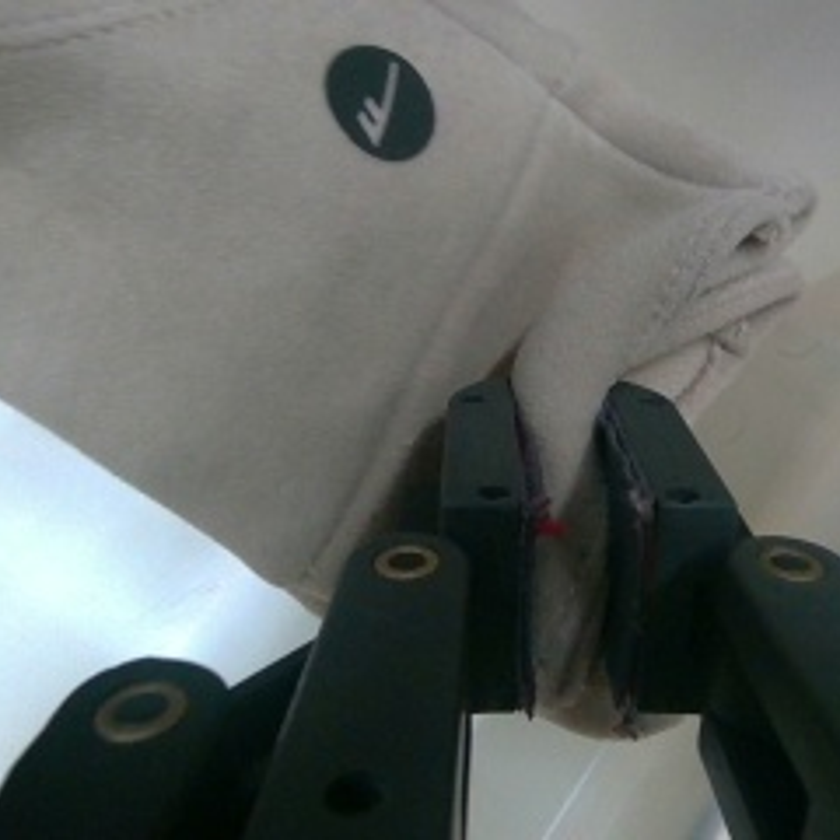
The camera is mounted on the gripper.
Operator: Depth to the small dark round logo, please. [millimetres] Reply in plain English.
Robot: From the lens, the small dark round logo is about 133 mm away.
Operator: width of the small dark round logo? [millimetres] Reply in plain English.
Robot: The true width of the small dark round logo is 21 mm.
